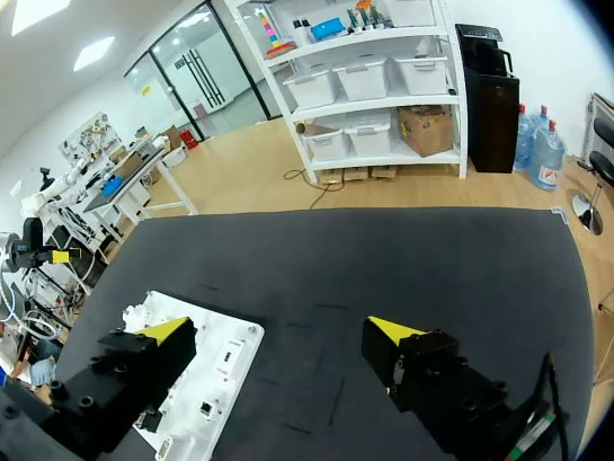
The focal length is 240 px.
the point at (293, 420) camera distance (cm):
20
the point at (423, 167) z-depth (cm):
147
the board seen at (217, 370) or the point at (167, 191) farther away:
point at (167, 191)
